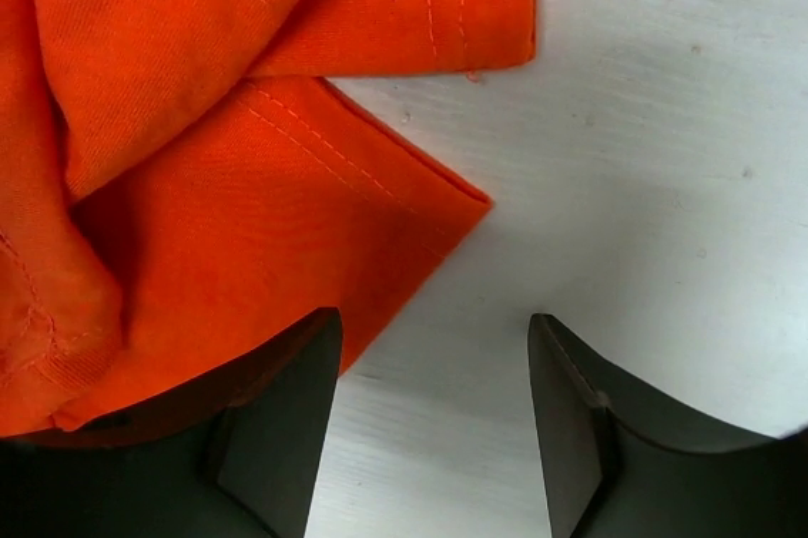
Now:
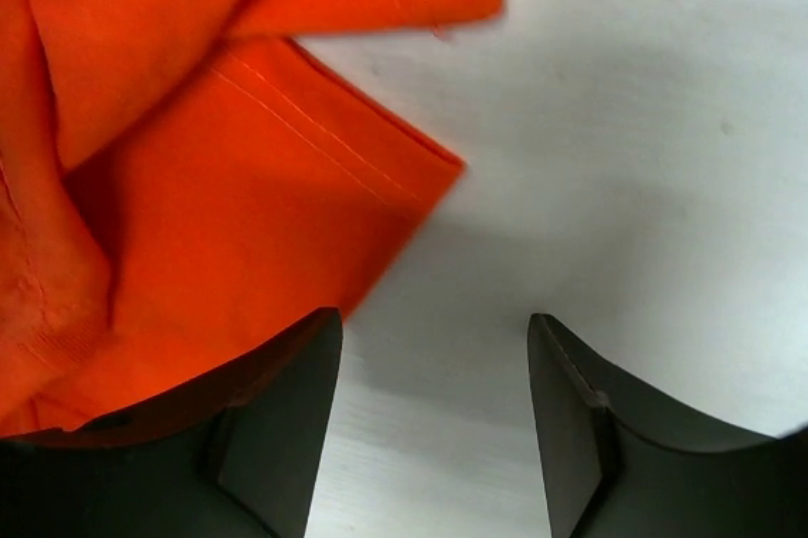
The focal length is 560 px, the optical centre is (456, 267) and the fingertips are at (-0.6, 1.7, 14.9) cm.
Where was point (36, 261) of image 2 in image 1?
[42, 291]
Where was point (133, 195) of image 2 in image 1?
[152, 223]
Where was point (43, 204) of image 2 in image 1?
[48, 234]
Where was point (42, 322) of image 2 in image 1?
[53, 348]
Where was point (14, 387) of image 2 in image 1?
[31, 409]
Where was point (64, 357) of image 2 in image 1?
[78, 381]
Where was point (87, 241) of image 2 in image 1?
[98, 269]
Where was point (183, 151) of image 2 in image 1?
[206, 179]
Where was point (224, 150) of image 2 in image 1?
[248, 177]
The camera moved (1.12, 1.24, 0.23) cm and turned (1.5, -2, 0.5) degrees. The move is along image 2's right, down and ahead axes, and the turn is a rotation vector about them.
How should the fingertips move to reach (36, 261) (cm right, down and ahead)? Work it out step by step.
Match in image 1: (42, 291)
Lens distortion: small
Corrected for the turn = (42, 291) rotated by (-1.5, 2, -0.5) degrees = (71, 308)
Parallax in y = 308 - 261 = 47 px
Pixels from centre = 308 - 267 = 41 px
Depth = (focal length * move down - pixels from centre * move ahead) / parallax = (560 * 1.24 - 41 * 0.23) / 47 = (694.4 - 9.43) / 47 = 684.97 / 47 = 14.6 cm
Right of the camera ≈ -11.1 cm
Down from the camera ≈ -0.2 cm
Offset = (right, down, depth) - fingertips = (-11.1, -0.2, 14.6) - (-0.6, 1.7, 14.9) = (-10.5, -1.9, -0.3) cm
Would closing now pinch that exact spot? no
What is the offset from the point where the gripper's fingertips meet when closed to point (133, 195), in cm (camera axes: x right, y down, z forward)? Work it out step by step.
Match in image 1: (152, 223)
Lens distortion: small
Corrected for the turn = (152, 223) rotated by (-1.5, 2, -0.5) degrees = (177, 241)
Parallax in y = 241 - 195 = 46 px
Pixels from centre = 241 - 267 = -26 px
Depth = (focal length * move down - pixels from centre * move ahead) / parallax = (560 * 1.24 - (-26) * 0.23) / 46 = (694.4 - (-5.98)) / 46 = 700.38 / 46 = 15.2 cm
Right of the camera = (x - centre x) * depth / focal length = (133 - 456) * 15.2 / 560 = -8.8 cm
Down from the camera = (y - centre y) * depth / focal length = (195 - 267) * 15.2 / 560 = -2.0 cm
Offset = (right, down, depth) - fingertips = (-8.8, -2.0, 15.2) - (-0.6, 1.7, 14.9) = (-8.2, -3.7, 0.3) cm
Would closing now pinch that exact spot? no
